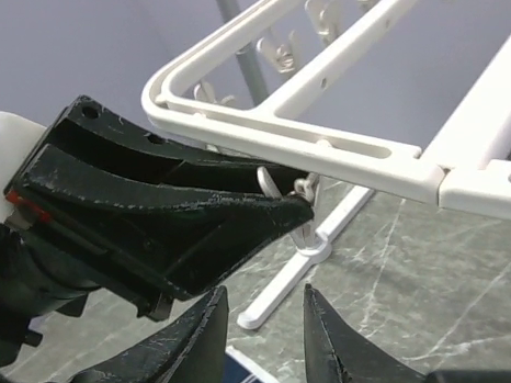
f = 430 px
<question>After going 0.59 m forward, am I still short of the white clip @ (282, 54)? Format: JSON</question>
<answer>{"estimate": false}</answer>
